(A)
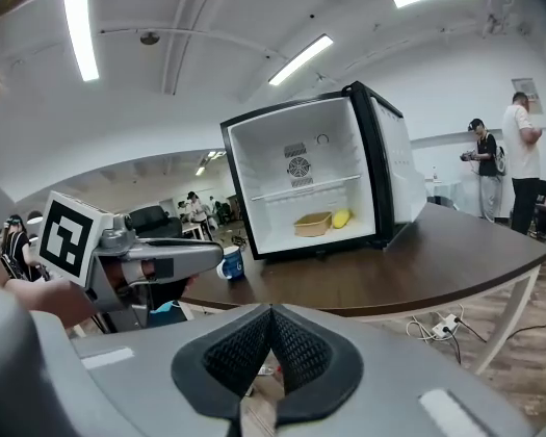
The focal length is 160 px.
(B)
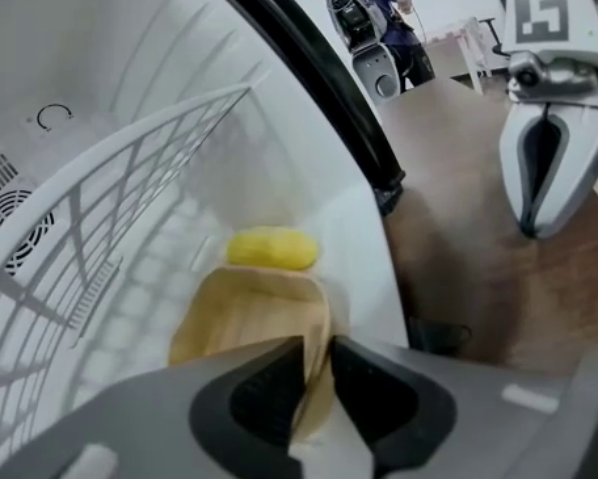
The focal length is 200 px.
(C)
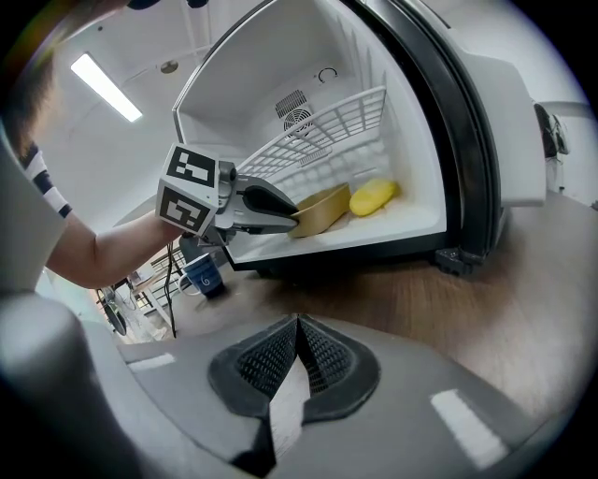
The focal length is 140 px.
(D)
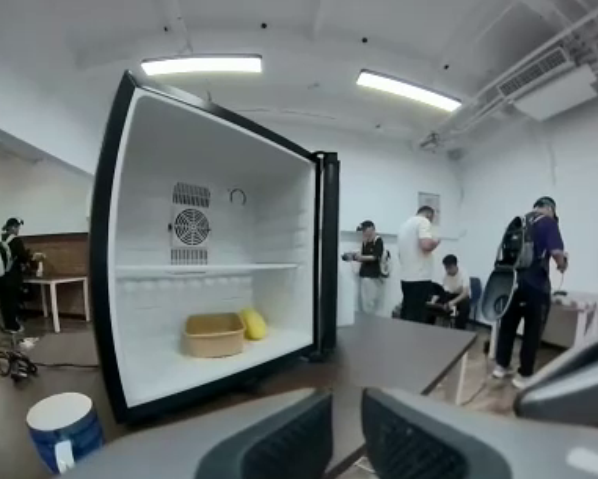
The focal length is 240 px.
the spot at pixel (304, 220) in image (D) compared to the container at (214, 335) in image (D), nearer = container at (214, 335) in image (D)
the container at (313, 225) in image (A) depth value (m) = 0.51
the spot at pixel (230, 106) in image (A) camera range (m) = 3.04
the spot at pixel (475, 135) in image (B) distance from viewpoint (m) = 0.22
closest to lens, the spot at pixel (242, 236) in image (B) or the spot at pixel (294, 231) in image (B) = spot at pixel (294, 231) in image (B)
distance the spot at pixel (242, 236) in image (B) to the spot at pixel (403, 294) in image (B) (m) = 0.20
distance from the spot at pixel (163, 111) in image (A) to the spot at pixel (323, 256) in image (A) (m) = 3.60
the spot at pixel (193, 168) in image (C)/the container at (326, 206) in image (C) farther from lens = container at (326, 206) in image (C)
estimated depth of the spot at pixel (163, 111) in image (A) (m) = 2.30
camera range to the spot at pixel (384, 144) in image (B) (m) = 0.22
